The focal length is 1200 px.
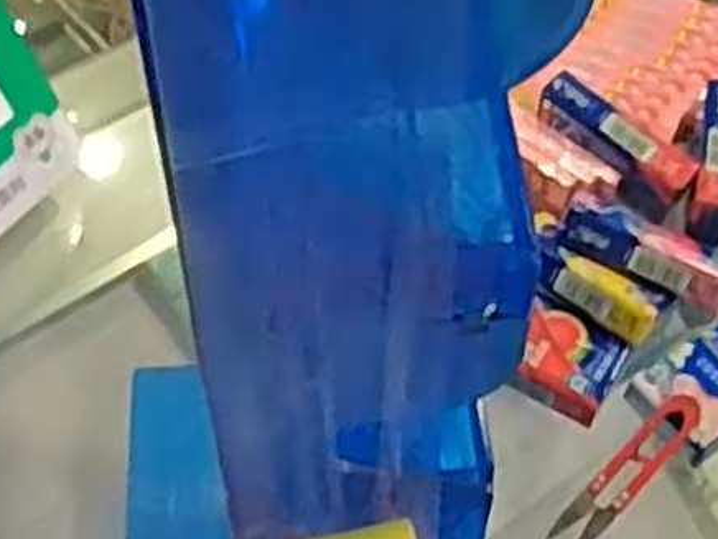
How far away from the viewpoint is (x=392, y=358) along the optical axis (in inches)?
13.13

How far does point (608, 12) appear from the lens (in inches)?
28.98

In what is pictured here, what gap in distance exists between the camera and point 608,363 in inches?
23.17

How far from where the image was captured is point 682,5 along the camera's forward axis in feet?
2.447

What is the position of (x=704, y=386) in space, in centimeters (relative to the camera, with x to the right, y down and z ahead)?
(17.0, 5.7, 58.0)

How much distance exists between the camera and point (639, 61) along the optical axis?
70.8 centimetres

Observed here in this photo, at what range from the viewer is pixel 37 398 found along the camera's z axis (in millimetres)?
703

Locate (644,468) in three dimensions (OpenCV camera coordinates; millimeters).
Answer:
(136, 95, 560)

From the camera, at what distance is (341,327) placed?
0.322 m

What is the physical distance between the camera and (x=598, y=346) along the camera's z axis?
0.596m

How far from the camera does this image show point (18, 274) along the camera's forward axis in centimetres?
70.5

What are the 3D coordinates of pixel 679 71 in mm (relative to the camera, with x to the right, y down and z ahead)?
(189, -116, 705)
